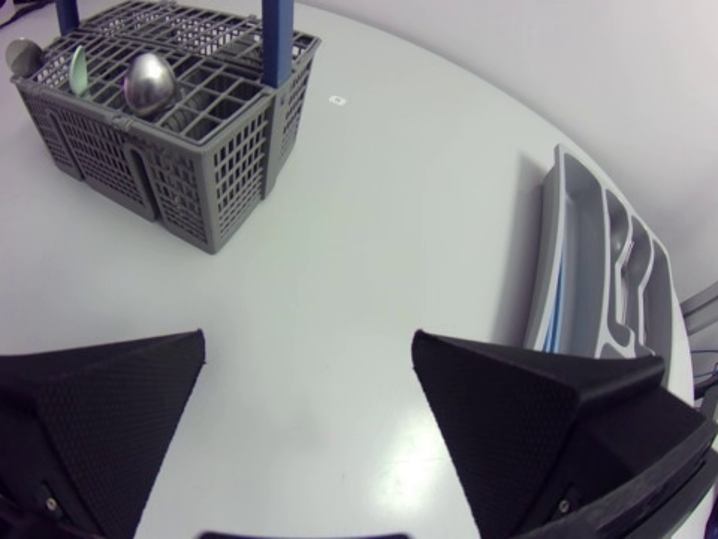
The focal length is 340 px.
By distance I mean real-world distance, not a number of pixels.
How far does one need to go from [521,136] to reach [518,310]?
29.5 centimetres

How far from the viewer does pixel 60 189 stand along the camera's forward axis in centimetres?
22.1

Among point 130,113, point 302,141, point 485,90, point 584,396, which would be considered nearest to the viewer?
point 584,396

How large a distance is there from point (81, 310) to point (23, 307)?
0.208 feet

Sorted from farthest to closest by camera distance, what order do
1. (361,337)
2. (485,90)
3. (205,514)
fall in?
(485,90), (361,337), (205,514)

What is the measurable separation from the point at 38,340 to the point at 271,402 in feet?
0.63

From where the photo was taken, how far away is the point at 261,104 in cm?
16.4

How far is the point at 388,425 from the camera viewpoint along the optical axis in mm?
229

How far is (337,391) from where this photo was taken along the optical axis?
22.9 cm

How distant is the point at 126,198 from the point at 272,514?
261 millimetres

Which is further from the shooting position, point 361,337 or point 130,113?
point 361,337

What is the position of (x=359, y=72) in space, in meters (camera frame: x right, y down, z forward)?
(0.008, -0.263, 0.404)

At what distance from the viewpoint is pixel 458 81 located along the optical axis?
47.2cm

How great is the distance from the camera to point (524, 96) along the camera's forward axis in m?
0.52

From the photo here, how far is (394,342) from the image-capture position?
0.26 m

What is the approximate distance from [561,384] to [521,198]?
15.28 inches

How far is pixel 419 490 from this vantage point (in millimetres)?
213

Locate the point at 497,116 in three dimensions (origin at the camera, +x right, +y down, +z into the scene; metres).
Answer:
(0.221, -0.230, 0.458)

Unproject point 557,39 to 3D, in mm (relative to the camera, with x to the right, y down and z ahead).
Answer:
(348, -367, 397)

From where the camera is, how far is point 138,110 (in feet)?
0.44

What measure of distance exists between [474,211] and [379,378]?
204 millimetres

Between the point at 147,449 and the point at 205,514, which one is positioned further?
the point at 205,514

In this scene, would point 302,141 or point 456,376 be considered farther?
point 302,141
